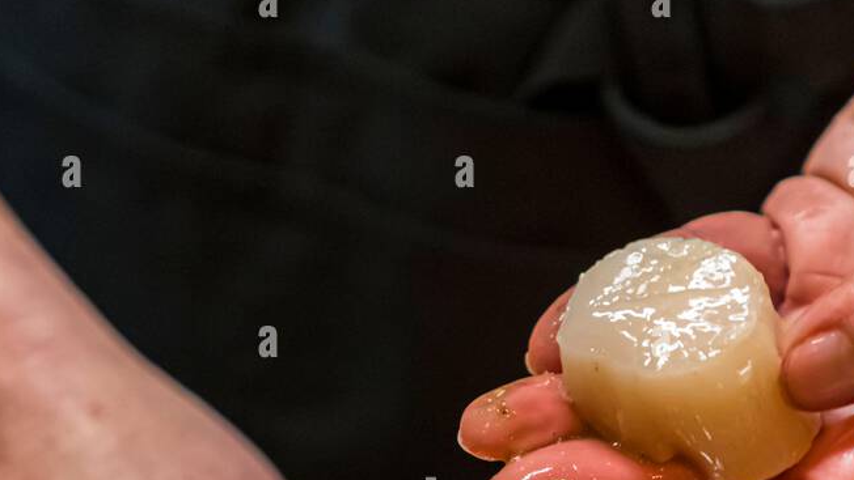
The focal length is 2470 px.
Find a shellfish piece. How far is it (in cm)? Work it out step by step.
Pixel: (683, 360)
Edge pixels: (595, 267), (785, 468)
Apparent size = √((785 − 595)² + (468 − 267)²) = 277 px
Actual size ≈ 4.2 cm
Distance from the camera = focal length × actual size ÷ apparent size = 2470 × 4.2 ÷ 277 = 37.5 cm
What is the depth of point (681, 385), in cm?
36.8
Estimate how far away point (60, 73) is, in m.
0.47
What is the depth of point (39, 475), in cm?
42.1
